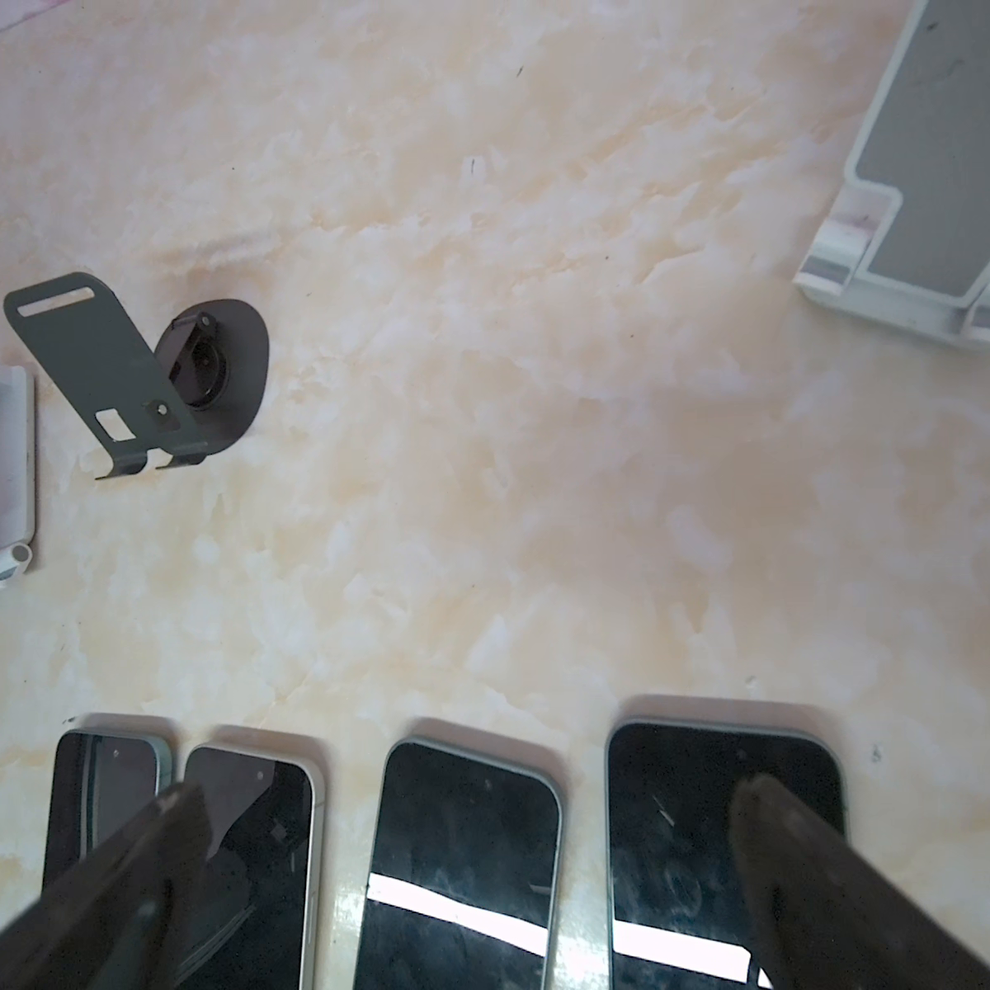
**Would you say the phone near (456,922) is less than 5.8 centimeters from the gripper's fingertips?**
no

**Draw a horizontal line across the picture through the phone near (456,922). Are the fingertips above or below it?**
above

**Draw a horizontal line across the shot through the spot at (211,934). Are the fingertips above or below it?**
above

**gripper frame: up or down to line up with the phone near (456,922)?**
down

